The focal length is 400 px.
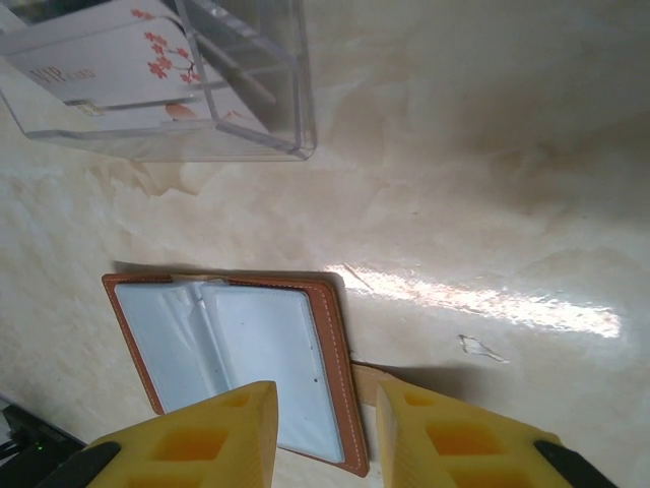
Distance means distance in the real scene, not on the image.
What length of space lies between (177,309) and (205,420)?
0.15m

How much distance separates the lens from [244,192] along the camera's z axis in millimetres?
172

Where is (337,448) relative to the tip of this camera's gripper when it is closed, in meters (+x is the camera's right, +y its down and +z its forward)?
(0.005, 0.062, 0.100)

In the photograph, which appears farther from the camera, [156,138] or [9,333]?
[9,333]

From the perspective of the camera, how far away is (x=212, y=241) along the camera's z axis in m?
0.19

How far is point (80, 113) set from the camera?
163mm

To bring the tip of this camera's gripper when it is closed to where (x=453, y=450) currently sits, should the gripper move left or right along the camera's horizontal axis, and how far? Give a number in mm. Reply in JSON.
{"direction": "right", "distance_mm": 22}

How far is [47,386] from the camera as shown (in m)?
0.39

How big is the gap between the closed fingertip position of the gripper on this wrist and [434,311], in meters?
0.07

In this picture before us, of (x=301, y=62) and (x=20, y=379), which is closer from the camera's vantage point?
(x=301, y=62)

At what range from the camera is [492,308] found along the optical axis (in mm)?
138

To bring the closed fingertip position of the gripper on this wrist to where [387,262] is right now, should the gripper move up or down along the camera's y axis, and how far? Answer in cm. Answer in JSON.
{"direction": "up", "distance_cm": 3.0}

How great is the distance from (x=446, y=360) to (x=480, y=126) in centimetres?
8.7

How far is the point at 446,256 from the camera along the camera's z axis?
139 mm

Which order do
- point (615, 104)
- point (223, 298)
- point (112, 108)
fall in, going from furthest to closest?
point (223, 298)
point (112, 108)
point (615, 104)

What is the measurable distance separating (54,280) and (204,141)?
216 mm

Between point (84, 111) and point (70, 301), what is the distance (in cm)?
18.7

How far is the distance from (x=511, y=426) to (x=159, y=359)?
0.688 ft

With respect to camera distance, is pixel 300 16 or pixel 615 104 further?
pixel 300 16

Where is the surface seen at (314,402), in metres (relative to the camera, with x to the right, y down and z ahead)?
(-0.005, 0.072, 0.187)

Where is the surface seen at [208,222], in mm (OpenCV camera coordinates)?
(-55, -12, 190)

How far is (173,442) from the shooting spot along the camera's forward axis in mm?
69

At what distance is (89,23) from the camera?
112 mm

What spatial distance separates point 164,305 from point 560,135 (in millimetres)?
192

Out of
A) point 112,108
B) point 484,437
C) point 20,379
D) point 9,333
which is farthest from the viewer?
point 20,379

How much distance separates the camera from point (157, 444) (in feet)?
0.21

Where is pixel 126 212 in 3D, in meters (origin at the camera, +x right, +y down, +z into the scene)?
(-0.109, -0.019, 0.218)
